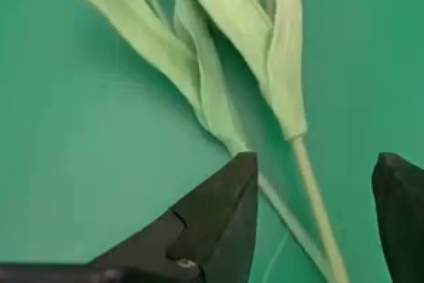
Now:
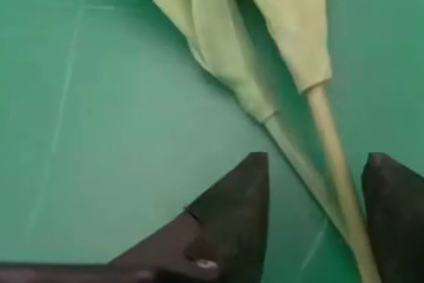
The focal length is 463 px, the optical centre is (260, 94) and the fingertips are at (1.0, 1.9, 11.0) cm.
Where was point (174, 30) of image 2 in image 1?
[184, 102]
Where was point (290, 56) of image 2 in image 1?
[280, 113]
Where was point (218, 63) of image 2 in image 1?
[216, 125]
